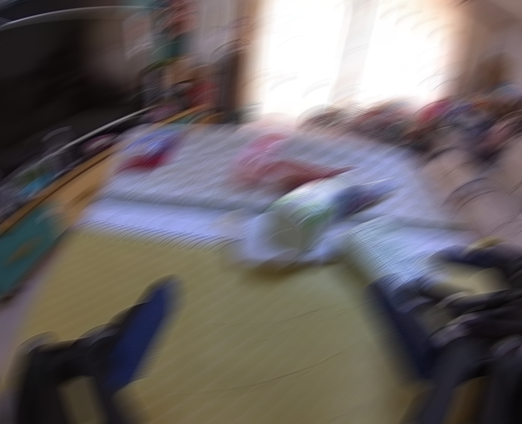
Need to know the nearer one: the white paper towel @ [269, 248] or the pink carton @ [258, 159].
the white paper towel
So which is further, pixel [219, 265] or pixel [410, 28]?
pixel [410, 28]
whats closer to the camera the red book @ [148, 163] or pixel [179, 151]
the red book @ [148, 163]
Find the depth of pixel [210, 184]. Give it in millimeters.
363 mm
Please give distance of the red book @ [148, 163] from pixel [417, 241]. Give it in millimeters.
438 mm
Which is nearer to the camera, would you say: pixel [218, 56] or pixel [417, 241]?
pixel [417, 241]
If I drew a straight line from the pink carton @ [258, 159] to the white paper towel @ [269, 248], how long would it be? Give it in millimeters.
163 mm
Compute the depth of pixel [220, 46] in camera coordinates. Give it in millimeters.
2048 mm
